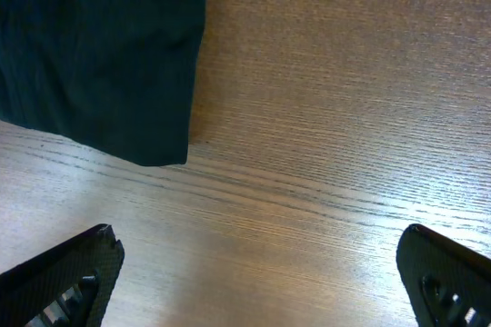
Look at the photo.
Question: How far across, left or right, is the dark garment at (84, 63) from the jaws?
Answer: Left: 0.115 meters

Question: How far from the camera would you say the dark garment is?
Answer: 0.192 meters

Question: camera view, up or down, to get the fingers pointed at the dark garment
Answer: Up

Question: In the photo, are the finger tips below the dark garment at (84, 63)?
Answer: Yes

